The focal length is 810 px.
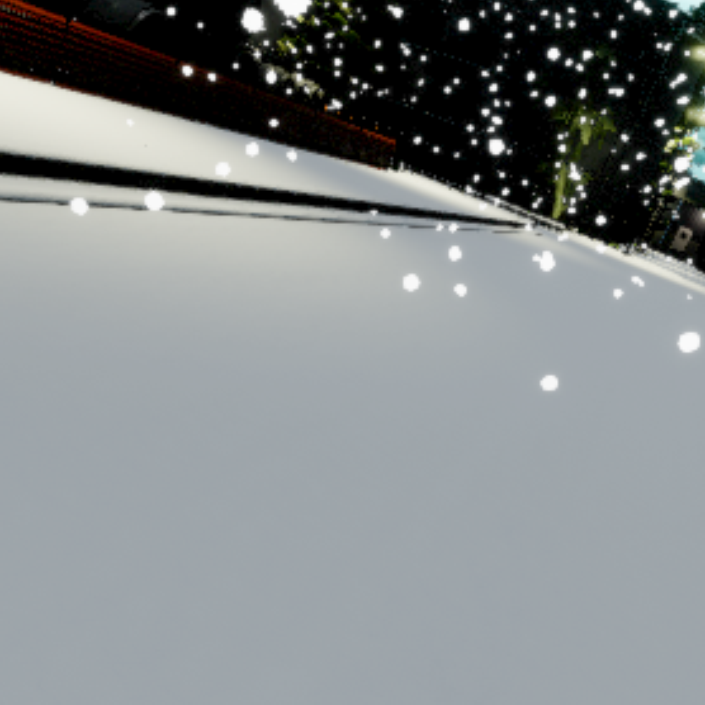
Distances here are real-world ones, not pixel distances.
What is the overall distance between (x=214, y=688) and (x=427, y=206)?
16.7 m

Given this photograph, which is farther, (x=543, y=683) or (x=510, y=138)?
(x=510, y=138)

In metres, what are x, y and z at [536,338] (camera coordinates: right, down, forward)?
(2.02, -0.12, 8.98)

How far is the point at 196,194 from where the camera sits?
9204mm

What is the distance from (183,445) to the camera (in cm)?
332

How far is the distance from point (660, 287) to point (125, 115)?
2084cm

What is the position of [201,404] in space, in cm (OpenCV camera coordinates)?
(-70, 26, 377)

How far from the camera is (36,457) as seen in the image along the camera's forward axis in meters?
2.78

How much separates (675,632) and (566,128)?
148 ft

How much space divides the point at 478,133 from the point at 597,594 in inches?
1766

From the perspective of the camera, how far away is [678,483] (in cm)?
549

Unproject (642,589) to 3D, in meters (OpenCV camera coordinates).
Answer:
(1.32, 1.09, 3.59)

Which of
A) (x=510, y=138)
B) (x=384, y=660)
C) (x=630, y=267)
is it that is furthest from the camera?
(x=510, y=138)

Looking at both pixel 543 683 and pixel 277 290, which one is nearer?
pixel 543 683

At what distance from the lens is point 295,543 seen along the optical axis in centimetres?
286

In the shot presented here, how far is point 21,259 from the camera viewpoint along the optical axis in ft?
16.1

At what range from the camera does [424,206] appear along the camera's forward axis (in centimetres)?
1777

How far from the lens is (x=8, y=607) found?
79.8 inches

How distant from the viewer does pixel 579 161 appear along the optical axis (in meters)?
46.2

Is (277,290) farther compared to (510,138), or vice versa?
(510,138)

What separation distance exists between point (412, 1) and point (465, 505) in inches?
1981

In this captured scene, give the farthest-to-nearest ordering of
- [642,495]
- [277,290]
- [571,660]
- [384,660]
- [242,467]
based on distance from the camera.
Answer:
1. [277,290]
2. [642,495]
3. [242,467]
4. [571,660]
5. [384,660]

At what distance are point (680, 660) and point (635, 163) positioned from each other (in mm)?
49064
